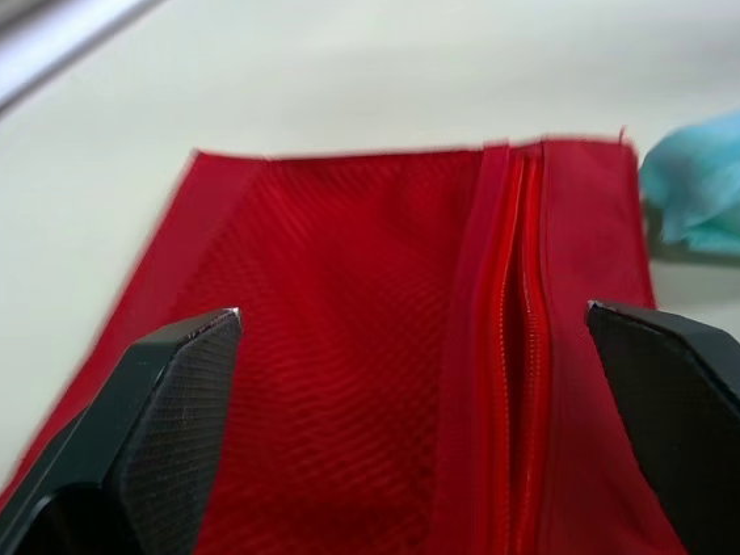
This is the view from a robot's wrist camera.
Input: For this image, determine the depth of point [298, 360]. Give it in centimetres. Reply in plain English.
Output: Point [298, 360] lies at roughly 14.0 cm from the camera.
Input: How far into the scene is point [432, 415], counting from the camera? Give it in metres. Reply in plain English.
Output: Point [432, 415] has a depth from the camera of 0.120 m.
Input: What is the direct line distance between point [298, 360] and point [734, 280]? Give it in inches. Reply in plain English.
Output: The real-world distance between point [298, 360] and point [734, 280] is approximately 4.8 in.
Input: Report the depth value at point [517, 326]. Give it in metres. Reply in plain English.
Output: Measured from the camera, point [517, 326] is 0.127 m away.
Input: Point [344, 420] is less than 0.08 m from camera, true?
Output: Nope
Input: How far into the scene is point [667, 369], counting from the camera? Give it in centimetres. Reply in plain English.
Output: Point [667, 369] appears at a camera distance of 7.5 cm.
